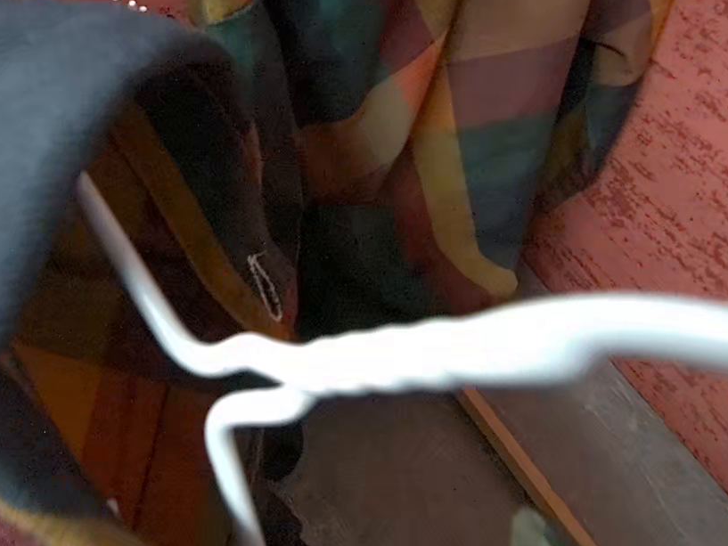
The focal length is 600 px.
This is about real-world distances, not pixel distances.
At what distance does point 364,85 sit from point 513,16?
117 mm

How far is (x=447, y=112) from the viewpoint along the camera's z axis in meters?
0.444

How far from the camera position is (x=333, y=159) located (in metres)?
0.402

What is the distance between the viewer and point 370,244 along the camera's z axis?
0.444 meters

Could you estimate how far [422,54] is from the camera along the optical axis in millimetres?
389

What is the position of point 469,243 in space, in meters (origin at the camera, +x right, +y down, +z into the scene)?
(0.081, -0.025, 0.493)

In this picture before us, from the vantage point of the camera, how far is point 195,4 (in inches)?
10.17

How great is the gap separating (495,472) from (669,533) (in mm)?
135

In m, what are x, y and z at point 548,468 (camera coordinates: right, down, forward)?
(0.142, 0.142, 0.511)

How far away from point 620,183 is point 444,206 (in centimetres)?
18.1

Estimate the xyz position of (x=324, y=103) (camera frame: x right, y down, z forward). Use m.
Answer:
(-0.027, -0.102, 0.373)

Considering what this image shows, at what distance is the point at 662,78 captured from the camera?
1.619 ft

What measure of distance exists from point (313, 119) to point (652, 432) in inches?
15.42

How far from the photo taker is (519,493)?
0.493 metres

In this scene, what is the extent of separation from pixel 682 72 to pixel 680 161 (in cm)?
6.5

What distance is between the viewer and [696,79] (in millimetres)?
472

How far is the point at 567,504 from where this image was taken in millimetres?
496
